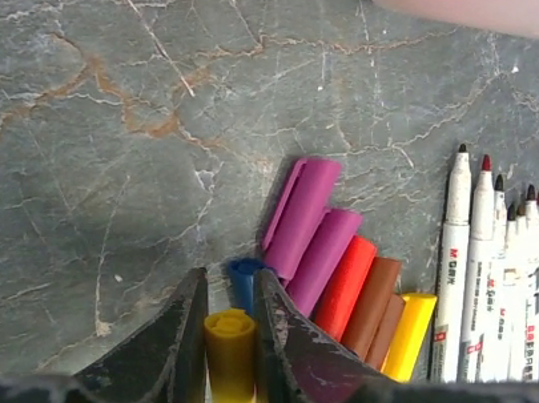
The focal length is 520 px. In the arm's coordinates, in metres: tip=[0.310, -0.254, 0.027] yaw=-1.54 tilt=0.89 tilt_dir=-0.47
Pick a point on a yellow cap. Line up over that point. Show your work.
Yellow cap: pixel (233, 361)
Going straight down, the gripper lands at: (206, 270)
Gap right in the picture: about -0.013 m, ignoring height (the point only appears right of the landing spot because of the viewpoint)
Gap up in the picture: about -0.013 m
Picture right, in the arm's axes = (cos(yaw), sin(yaw)) = (cos(-1.54), sin(-1.54)) = (0.031, -1.000)
Picture up, in the arm's axes = (-sin(yaw), cos(yaw)) = (1.000, 0.031)
Move = gap right * picture right + gap up * picture up = -0.013 * (0.031, -1.000) + (-0.013) * (1.000, 0.031) = (-0.013, 0.013) m
New position = tip + move = (0.310, -0.254) + (-0.013, 0.013) = (0.297, -0.241) m
Length of the move = sqrt((-0.013)^2 + 0.013^2) = 0.018 m
Lined up already (within 0.02 m)? 0.018 < 0.02, so yes
